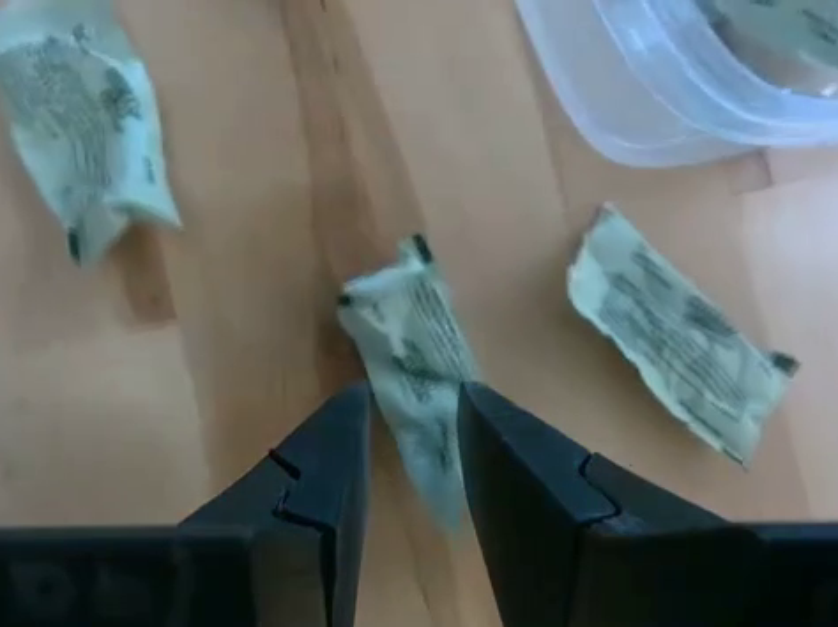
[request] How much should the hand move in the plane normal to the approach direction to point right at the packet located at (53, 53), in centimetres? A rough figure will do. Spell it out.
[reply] left seven centimetres, then up six centimetres
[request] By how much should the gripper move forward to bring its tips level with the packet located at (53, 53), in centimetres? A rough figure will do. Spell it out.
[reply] three centimetres
